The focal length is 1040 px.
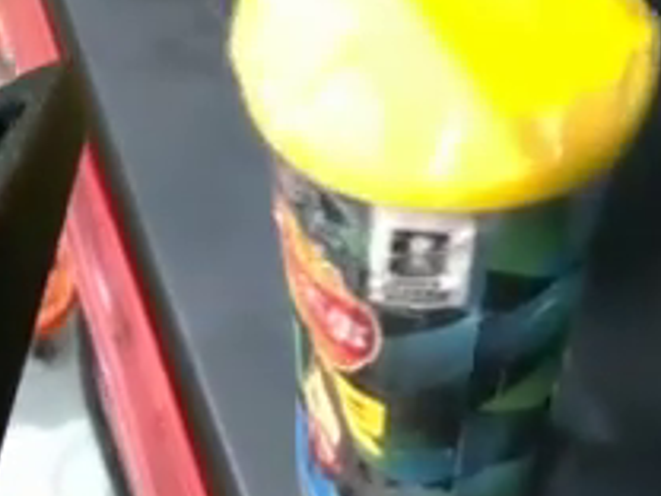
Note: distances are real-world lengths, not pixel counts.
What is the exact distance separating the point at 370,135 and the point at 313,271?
0.042 m

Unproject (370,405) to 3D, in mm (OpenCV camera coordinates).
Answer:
(8, 30, 203)

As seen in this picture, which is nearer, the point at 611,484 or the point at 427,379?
the point at 427,379

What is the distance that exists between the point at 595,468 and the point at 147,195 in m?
0.195

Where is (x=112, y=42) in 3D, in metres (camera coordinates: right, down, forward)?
(-0.095, -0.090, 0.458)

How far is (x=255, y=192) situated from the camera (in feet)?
1.329

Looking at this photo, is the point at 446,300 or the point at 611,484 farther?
the point at 611,484

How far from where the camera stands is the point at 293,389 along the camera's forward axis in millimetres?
358

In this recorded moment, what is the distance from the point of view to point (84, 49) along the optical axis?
0.456m

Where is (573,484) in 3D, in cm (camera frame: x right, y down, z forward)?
(7.7, 7.4, 33.2)

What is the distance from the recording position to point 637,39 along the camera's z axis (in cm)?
14.6

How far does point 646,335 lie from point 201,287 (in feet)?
0.520

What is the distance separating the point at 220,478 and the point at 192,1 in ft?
0.726

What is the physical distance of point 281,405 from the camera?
0.356 metres

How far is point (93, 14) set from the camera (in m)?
0.470

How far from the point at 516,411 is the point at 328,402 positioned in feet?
0.124

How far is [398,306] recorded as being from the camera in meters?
0.170

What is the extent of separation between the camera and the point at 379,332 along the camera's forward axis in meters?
0.178

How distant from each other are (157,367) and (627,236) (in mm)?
175

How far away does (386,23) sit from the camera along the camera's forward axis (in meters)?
0.146

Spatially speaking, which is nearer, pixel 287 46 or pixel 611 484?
pixel 287 46
